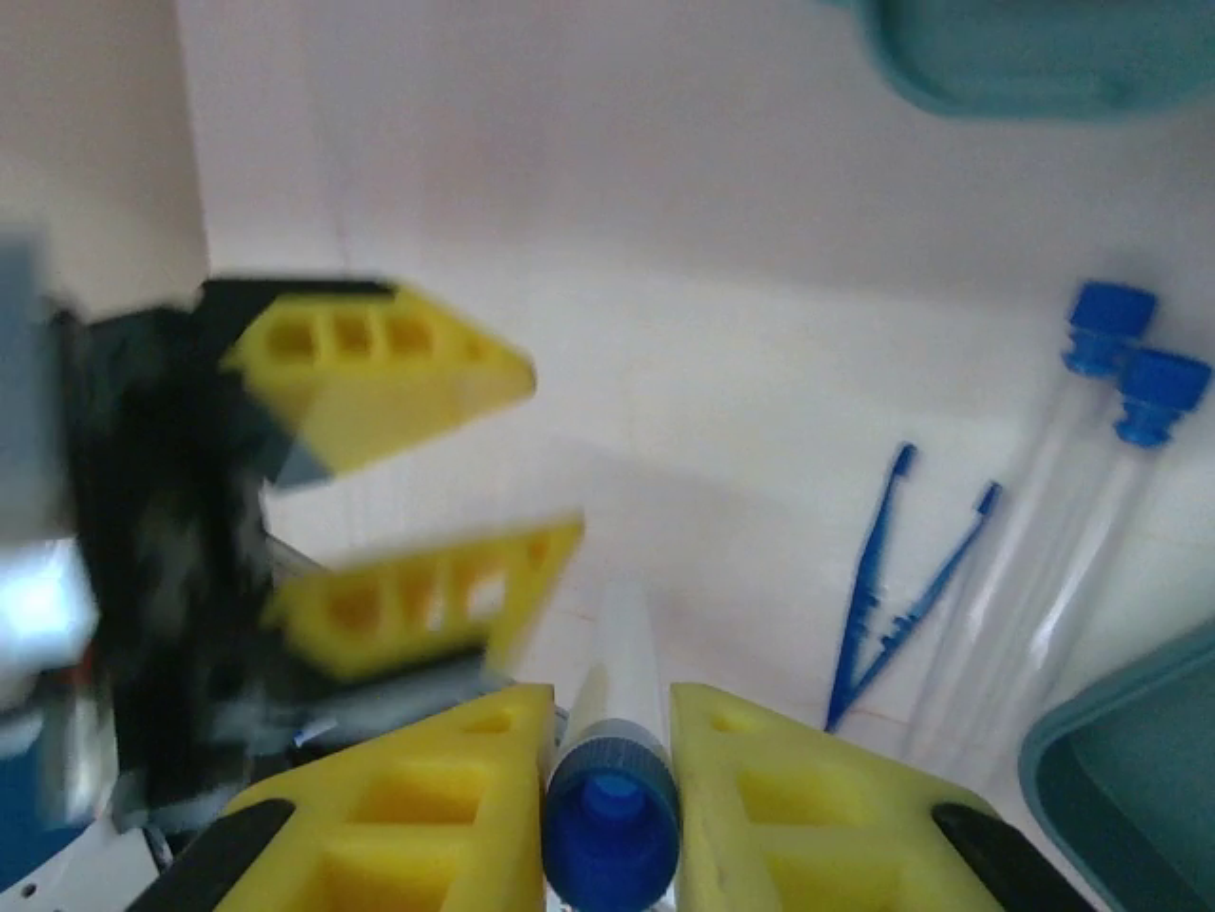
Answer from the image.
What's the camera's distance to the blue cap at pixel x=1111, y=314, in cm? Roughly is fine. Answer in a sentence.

The blue cap at pixel x=1111, y=314 sits 17 cm from the camera.

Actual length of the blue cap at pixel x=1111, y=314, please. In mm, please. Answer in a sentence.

Based on the photo, the length of the blue cap at pixel x=1111, y=314 is estimated at 21 mm.

